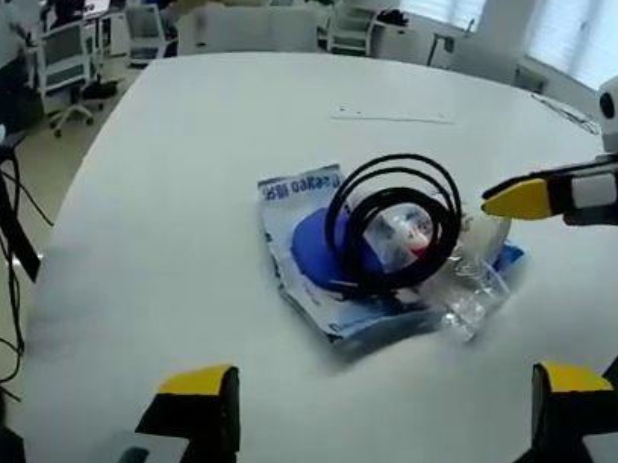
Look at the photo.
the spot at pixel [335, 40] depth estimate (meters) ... 2.978
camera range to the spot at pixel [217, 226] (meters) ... 0.329
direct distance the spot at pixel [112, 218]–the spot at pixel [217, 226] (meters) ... 0.135
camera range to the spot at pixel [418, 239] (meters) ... 0.258
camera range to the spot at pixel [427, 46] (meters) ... 2.973
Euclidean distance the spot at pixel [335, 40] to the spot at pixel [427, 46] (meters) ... 1.042
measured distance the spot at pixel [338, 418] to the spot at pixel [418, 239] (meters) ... 0.158
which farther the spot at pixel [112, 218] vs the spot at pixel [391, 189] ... spot at pixel [112, 218]
